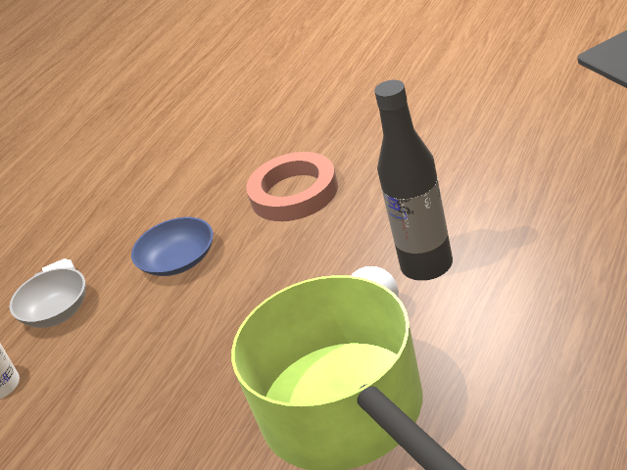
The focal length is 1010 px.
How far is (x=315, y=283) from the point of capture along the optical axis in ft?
3.315

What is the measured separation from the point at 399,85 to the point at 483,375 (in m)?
0.297

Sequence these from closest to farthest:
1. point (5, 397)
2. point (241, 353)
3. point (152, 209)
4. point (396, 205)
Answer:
point (241, 353) → point (396, 205) → point (5, 397) → point (152, 209)

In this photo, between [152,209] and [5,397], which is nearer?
[5,397]

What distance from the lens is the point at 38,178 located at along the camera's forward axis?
1476 millimetres

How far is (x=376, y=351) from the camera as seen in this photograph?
104.0cm

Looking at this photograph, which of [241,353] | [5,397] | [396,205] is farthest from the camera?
[5,397]

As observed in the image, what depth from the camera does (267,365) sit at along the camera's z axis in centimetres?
102.6

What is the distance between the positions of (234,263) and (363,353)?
243 mm

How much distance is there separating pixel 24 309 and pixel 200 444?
338 mm

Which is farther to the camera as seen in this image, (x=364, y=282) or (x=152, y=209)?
(x=152, y=209)

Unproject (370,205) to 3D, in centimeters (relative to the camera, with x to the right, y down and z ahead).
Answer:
(7.1, -3.7, 124.3)

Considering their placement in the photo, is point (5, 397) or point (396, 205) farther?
point (5, 397)

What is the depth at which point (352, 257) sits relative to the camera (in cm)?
117.3

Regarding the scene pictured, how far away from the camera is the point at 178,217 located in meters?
1.271

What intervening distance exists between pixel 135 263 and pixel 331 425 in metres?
0.417

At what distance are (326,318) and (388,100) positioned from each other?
23.2 cm

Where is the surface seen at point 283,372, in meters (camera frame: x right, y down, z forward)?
(-0.031, 0.143, 1.047)

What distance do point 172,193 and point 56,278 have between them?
0.208 metres

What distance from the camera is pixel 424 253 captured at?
1088 mm

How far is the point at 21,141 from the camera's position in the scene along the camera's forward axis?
1576 millimetres

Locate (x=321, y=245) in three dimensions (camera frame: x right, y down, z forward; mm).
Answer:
(10, 12, 1203)

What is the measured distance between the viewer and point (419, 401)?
3.170 feet
